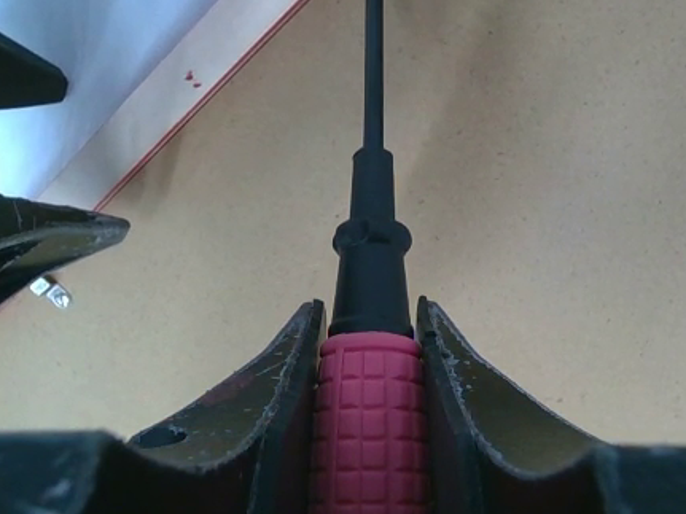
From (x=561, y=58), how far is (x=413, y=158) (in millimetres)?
52

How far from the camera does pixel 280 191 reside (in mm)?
207

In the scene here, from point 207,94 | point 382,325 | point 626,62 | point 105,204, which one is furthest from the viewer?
point 105,204

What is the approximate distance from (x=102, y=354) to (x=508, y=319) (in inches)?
6.22

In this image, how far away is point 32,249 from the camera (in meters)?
0.171

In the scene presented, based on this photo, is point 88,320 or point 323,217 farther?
point 88,320

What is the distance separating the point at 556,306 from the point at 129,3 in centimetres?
16.6

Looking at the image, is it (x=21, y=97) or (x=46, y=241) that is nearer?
(x=46, y=241)

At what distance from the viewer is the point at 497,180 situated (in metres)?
0.189

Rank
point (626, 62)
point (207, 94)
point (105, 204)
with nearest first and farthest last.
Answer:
point (626, 62)
point (207, 94)
point (105, 204)

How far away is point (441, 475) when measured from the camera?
91 mm

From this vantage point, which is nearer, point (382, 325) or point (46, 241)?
point (382, 325)

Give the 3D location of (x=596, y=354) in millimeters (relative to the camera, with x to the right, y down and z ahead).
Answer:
(85, 33, 206)

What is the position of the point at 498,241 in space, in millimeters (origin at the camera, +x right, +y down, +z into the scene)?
(50, -5, 197)

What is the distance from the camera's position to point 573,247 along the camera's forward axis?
192 mm

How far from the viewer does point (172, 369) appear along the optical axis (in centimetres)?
25.0

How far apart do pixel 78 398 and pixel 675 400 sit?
231 mm

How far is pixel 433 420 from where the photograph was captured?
104mm

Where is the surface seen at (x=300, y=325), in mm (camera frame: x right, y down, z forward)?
(-8, 14, 128)

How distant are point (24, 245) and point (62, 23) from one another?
80 mm

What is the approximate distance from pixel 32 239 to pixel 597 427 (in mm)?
189

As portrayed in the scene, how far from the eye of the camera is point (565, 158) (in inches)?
7.12

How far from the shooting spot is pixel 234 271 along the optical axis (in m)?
0.224
